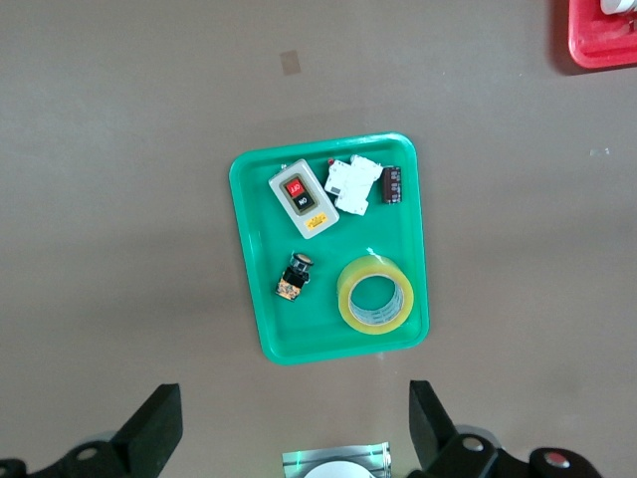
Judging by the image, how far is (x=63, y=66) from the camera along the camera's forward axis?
20.31 inches

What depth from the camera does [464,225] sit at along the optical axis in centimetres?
59.1

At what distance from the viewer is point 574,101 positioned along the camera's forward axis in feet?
1.811

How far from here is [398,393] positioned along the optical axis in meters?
0.659

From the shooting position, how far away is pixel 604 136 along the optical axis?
0.566m

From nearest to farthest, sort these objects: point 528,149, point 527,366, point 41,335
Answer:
point 528,149 → point 41,335 → point 527,366

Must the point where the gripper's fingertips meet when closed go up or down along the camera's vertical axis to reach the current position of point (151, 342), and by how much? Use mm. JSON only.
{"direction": "down", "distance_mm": 97}

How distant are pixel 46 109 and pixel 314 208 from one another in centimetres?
39.5

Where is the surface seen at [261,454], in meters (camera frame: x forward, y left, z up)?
(0.678, 0.107, -0.374)

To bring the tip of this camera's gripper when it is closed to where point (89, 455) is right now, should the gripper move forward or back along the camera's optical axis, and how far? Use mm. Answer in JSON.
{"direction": "back", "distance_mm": 62}

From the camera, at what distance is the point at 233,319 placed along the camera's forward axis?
614mm

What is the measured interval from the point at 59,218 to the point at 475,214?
2.044ft

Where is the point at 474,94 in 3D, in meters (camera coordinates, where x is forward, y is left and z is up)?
(0.545, -0.217, 0.212)

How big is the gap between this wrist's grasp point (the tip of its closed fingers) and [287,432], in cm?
57.4

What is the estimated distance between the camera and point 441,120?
1.810ft

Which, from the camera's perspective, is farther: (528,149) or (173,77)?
(528,149)

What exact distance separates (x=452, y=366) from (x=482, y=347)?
2.36 inches

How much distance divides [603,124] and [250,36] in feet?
1.716

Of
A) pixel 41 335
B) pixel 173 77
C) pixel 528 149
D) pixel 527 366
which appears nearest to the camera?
pixel 173 77

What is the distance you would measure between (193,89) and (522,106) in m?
0.466

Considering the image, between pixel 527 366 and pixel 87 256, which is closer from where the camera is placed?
pixel 87 256

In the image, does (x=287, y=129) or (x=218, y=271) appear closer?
(x=287, y=129)

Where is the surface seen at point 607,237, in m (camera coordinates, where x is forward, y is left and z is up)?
(0.604, -0.452, 0.009)

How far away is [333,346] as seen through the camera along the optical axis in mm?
615

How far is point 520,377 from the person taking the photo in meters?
0.660

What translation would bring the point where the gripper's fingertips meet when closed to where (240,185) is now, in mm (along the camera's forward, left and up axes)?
(377, 104, 143)

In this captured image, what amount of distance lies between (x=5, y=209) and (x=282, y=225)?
0.404 meters
